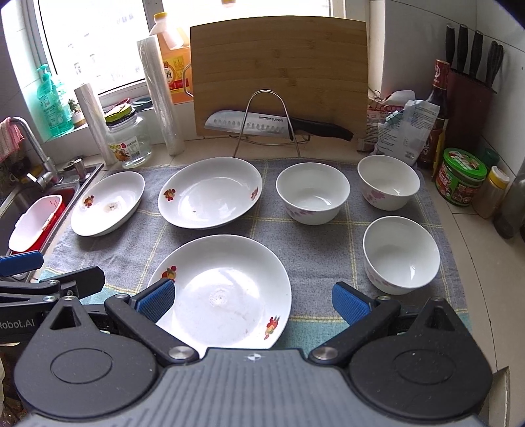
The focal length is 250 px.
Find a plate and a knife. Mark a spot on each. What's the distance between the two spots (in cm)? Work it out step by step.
Plate: at (212, 191), depth ≈ 42.4 cm
Knife: at (226, 120), depth ≈ 45.0 cm
Offset across the image ≈ 14.9 cm
Depth offset = 45.0 − 42.4 = 2.6 cm
Distance = √(offset across the image² + depth offset²) = √(14.9² + 2.6²) = 15.1 cm
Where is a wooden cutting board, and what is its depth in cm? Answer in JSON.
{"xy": [312, 59], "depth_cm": 36.6}
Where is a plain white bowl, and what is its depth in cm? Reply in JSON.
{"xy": [314, 191], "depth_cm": 38.3}
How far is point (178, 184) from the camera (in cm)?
42.9
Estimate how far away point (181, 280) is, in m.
0.307
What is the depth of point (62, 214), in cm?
44.8
